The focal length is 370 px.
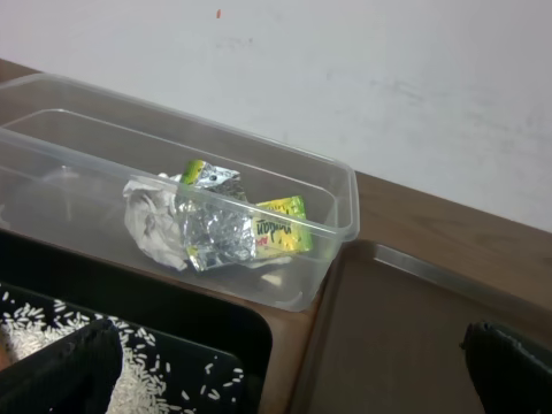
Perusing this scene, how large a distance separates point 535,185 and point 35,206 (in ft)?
2.211

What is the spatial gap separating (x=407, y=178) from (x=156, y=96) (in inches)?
17.24

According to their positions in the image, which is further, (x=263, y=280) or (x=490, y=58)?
(x=490, y=58)

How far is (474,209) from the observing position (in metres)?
0.610

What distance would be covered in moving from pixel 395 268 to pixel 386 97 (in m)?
0.278

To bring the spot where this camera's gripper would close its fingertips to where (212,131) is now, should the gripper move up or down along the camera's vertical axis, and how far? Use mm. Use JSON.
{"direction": "up", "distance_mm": 110}

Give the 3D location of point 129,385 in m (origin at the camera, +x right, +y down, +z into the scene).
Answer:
(-0.092, 0.113, 0.238)

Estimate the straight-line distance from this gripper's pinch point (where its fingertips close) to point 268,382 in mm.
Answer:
193

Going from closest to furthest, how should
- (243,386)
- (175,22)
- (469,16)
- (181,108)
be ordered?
(243,386), (469,16), (175,22), (181,108)

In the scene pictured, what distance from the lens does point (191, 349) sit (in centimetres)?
27.0

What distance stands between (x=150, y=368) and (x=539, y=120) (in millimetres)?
603

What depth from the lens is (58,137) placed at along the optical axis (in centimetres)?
39.8

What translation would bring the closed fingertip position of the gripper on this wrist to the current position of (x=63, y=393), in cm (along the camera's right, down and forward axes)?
(-4.6, 0.3, -2.0)

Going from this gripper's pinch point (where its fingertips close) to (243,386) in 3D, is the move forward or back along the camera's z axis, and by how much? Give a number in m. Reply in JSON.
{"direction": "forward", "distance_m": 0.161}

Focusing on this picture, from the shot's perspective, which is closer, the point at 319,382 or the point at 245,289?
the point at 319,382

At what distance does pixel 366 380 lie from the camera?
0.284 metres

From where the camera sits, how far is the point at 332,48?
540mm

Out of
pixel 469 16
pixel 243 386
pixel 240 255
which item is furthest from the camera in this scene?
pixel 469 16

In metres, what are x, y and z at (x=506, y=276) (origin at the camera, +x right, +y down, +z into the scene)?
(0.297, 0.090, 0.465)

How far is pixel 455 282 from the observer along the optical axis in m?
0.410

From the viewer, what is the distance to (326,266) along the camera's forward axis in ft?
0.966

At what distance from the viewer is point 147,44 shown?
585 mm

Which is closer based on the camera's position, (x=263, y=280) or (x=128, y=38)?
(x=263, y=280)

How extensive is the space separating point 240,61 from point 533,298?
513mm

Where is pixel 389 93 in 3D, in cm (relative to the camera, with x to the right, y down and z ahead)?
(17.1, -17.1, 55.6)

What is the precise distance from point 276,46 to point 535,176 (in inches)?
17.94

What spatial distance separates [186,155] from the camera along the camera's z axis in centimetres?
39.3
